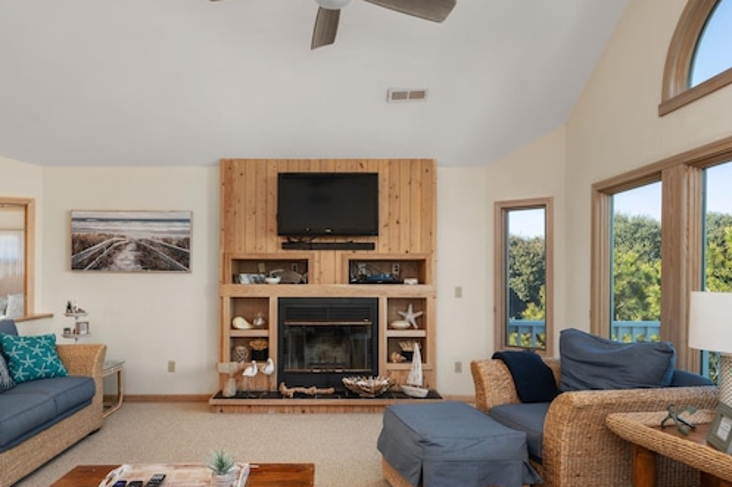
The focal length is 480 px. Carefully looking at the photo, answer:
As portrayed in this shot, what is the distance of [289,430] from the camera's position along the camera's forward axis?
4.03m

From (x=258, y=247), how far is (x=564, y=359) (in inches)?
118

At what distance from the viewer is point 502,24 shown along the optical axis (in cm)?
378

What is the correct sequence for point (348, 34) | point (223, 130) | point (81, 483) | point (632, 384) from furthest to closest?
point (223, 130) > point (348, 34) > point (632, 384) > point (81, 483)

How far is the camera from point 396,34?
12.4 feet

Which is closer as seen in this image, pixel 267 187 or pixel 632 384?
pixel 632 384

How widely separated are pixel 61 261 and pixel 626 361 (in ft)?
16.8

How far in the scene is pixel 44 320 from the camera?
4.76 metres

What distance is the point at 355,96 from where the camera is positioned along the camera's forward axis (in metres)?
4.31

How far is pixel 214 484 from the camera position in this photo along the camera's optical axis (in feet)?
6.58

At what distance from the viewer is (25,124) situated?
4.22 meters

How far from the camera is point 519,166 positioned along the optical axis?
200 inches

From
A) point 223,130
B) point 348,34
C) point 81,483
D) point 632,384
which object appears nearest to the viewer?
point 81,483

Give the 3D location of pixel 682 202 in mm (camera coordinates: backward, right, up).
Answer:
(-3273, 2003, 256)

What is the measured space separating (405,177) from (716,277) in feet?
8.97

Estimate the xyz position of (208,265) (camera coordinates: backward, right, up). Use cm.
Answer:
(-499, -167, -23)

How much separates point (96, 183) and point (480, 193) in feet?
13.3

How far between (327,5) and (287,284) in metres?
2.88

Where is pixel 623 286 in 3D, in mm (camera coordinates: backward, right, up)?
(-4068, 2059, -350)

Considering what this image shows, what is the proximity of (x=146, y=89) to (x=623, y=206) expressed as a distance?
4.07 metres

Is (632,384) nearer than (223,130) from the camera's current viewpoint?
Yes

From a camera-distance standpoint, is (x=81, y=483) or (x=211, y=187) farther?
(x=211, y=187)

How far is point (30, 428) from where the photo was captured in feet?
9.54
